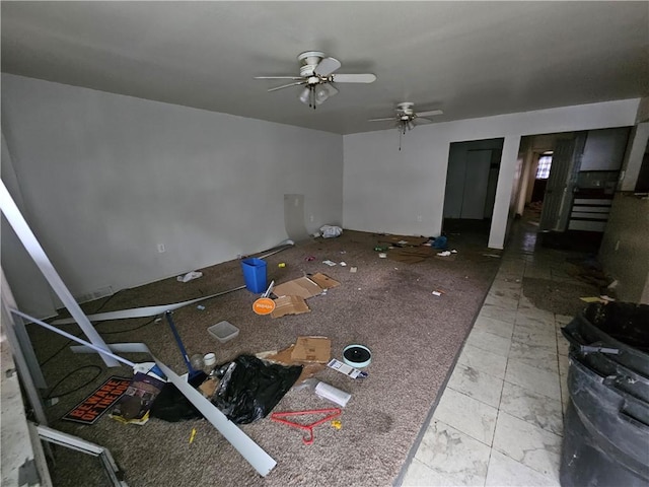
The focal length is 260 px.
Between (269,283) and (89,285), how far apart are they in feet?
6.38

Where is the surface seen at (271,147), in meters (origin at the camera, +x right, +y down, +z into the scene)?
(-0.92, -1.65, 4.45)

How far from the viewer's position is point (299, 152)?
5.00 meters

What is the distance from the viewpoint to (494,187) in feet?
22.9

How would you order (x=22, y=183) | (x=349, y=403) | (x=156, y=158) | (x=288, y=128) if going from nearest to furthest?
1. (x=349, y=403)
2. (x=22, y=183)
3. (x=156, y=158)
4. (x=288, y=128)

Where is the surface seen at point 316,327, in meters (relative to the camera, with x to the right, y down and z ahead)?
(-0.07, 0.76, 2.35)

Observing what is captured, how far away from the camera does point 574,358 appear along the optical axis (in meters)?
1.02

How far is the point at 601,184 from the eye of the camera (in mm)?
5238

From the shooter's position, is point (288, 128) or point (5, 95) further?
point (288, 128)

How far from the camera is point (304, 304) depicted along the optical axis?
2.70m

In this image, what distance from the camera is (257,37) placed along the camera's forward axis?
170 centimetres

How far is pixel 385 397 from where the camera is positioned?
5.28 ft

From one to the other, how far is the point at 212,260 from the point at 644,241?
5051mm

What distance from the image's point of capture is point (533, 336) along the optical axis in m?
2.20

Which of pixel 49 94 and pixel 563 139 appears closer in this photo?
pixel 49 94

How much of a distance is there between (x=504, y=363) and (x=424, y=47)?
238 centimetres

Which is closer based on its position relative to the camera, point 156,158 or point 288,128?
point 156,158

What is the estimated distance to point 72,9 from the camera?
4.56ft

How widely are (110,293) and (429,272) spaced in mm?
3985

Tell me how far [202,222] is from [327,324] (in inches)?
97.2

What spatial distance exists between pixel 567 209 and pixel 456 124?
330 centimetres

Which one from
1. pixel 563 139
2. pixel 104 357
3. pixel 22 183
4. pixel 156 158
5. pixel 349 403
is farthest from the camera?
pixel 563 139

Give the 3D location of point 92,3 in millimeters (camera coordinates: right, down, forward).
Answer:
(-1201, -1243, 1340)
